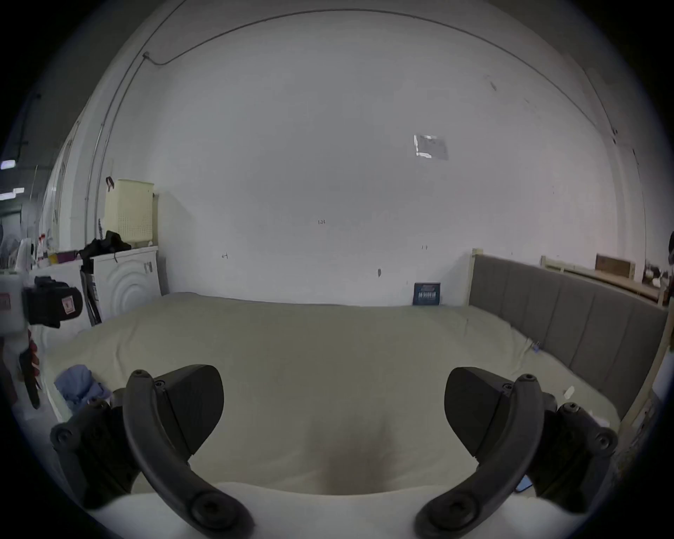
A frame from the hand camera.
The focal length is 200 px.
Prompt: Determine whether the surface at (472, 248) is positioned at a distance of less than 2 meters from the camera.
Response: yes

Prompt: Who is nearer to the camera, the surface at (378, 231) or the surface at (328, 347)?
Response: the surface at (328, 347)

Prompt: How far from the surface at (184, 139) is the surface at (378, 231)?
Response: 1.625 meters

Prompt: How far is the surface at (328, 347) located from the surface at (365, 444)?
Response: 0.395 meters

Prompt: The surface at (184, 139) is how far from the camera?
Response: 1.021 meters

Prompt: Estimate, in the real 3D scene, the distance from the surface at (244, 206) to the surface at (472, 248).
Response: 1.471 meters

